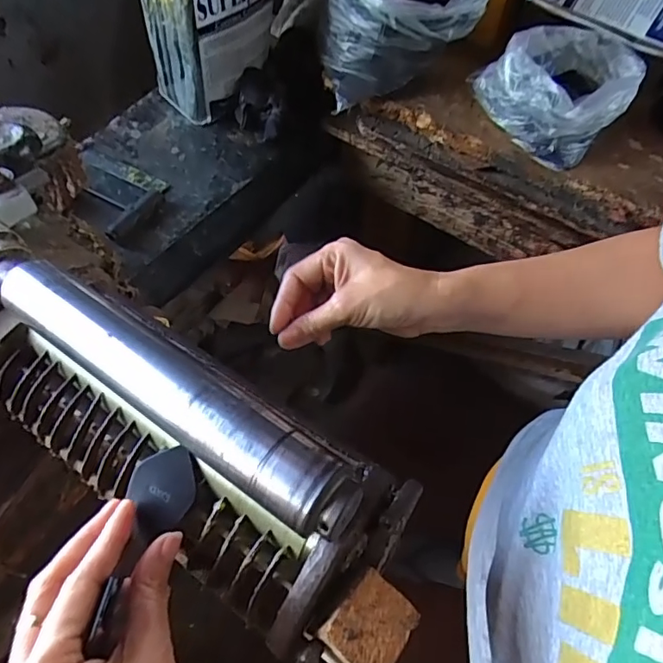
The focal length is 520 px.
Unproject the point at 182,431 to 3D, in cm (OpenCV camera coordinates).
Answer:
(-7.7, 5.1, 27.5)

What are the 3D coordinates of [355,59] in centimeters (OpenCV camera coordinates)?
(3.4, -38.7, 71.9)

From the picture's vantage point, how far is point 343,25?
69.9cm

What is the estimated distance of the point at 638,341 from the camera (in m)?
0.26

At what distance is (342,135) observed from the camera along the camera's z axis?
0.81 metres

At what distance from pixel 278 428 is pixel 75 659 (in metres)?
0.12

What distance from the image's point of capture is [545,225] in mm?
721

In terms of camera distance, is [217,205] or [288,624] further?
[217,205]

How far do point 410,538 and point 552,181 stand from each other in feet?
2.74

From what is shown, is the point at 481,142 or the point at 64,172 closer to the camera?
the point at 64,172

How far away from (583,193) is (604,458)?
53.9cm

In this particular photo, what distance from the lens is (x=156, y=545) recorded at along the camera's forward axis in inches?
11.02

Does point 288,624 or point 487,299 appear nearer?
point 288,624

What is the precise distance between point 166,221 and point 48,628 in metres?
0.57

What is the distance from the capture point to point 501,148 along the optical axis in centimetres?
70.9

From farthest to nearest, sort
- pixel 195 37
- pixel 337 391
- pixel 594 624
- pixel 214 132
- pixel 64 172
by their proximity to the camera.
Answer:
pixel 337 391 → pixel 214 132 → pixel 195 37 → pixel 64 172 → pixel 594 624

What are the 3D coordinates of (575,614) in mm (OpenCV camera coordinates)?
(116, 134, 246)

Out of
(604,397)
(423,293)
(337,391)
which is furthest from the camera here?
(337,391)

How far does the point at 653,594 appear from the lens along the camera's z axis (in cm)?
20.5

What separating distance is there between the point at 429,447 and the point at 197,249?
0.95 meters

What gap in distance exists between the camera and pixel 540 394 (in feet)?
3.69

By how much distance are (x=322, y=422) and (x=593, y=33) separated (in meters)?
1.08

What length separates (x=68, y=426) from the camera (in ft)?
1.12
